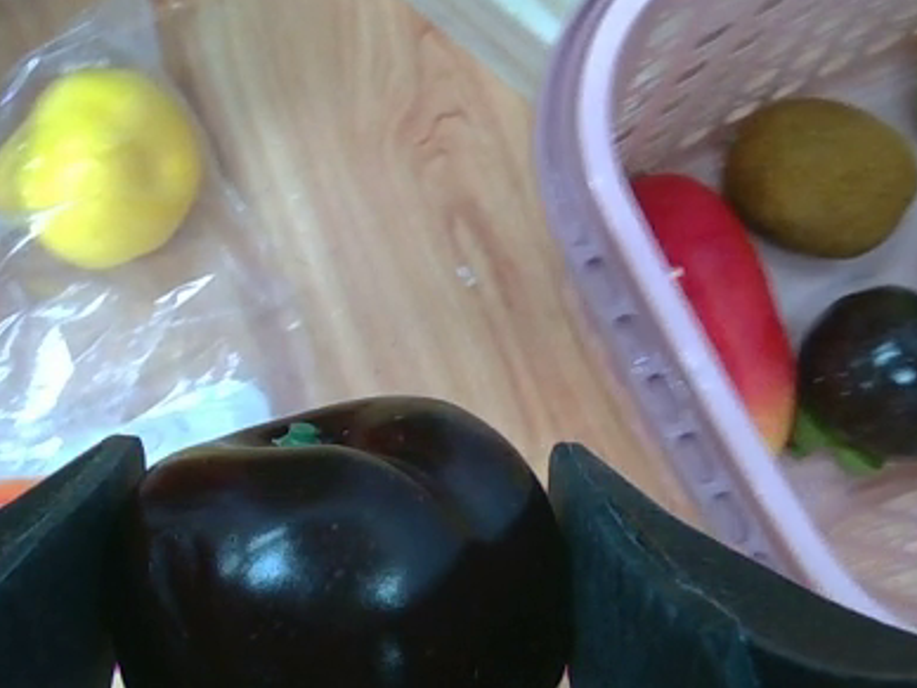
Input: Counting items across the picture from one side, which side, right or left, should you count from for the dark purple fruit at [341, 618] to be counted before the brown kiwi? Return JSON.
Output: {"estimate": "left"}
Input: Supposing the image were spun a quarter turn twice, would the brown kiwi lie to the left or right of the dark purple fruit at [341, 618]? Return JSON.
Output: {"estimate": "left"}
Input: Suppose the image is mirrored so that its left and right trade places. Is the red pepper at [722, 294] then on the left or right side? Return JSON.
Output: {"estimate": "left"}
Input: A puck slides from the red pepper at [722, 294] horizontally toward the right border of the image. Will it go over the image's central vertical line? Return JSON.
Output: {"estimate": "no"}
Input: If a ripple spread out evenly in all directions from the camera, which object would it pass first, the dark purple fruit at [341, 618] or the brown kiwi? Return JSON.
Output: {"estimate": "the dark purple fruit"}
